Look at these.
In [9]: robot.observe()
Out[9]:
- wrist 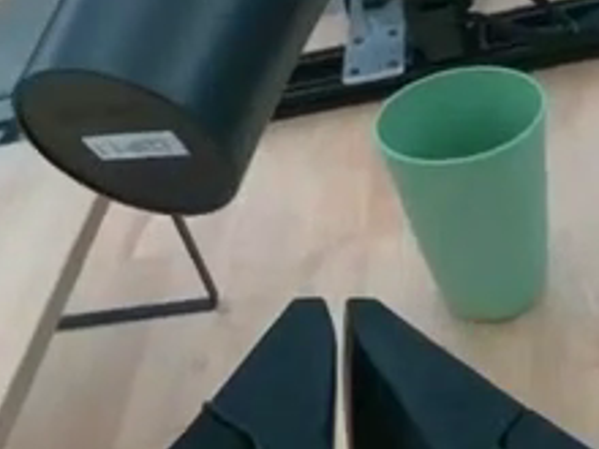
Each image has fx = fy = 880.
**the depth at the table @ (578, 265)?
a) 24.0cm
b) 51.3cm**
b) 51.3cm

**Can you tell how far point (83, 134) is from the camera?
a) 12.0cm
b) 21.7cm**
b) 21.7cm

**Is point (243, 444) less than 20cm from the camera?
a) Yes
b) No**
a) Yes

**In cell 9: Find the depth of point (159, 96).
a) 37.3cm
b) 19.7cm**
b) 19.7cm

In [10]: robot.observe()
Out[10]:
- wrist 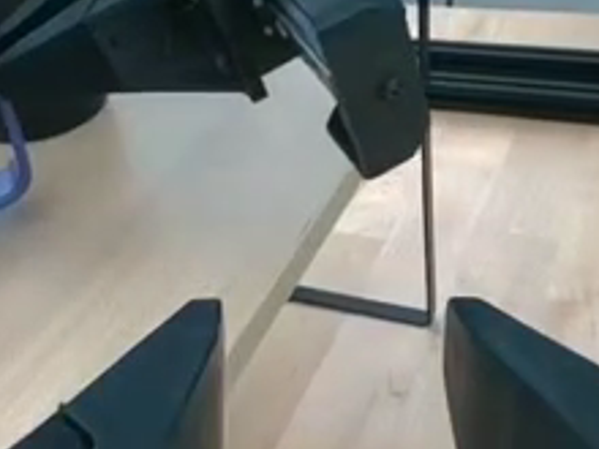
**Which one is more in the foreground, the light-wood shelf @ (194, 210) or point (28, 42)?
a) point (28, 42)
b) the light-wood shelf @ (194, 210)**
a) point (28, 42)

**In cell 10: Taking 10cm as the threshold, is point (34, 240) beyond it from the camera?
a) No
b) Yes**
b) Yes

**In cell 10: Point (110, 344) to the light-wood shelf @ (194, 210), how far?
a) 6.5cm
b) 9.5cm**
a) 6.5cm

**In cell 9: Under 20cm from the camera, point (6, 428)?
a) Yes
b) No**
b) No

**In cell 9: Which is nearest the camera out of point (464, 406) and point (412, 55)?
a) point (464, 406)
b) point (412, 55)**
a) point (464, 406)

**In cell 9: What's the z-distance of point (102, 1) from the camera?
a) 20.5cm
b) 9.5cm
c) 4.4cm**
a) 20.5cm

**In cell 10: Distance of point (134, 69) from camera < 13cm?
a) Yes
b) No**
b) No

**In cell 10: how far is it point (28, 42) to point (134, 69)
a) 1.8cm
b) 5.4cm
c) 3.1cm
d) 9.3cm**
c) 3.1cm

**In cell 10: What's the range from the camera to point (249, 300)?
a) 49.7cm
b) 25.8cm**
b) 25.8cm

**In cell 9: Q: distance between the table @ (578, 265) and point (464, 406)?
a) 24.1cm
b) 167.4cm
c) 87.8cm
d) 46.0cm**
d) 46.0cm

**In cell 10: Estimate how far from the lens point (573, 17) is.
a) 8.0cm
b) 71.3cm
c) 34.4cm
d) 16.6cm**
b) 71.3cm

